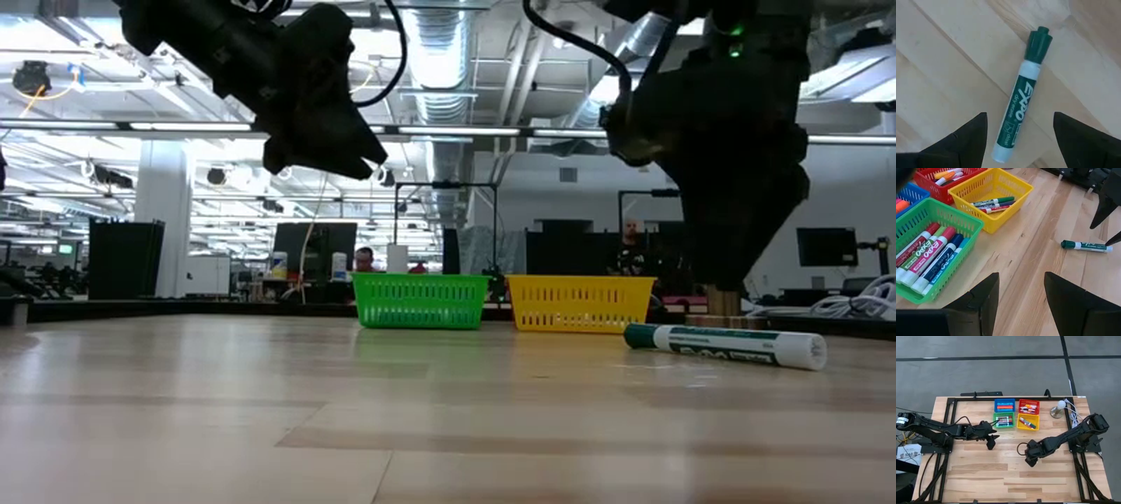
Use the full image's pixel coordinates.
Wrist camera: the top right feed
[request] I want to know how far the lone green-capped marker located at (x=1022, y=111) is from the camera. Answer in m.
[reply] Maybe 0.139 m.
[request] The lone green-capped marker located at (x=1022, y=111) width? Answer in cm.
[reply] The lone green-capped marker located at (x=1022, y=111): about 1.6 cm.
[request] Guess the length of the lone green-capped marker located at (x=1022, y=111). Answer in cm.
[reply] 12.5 cm or so.
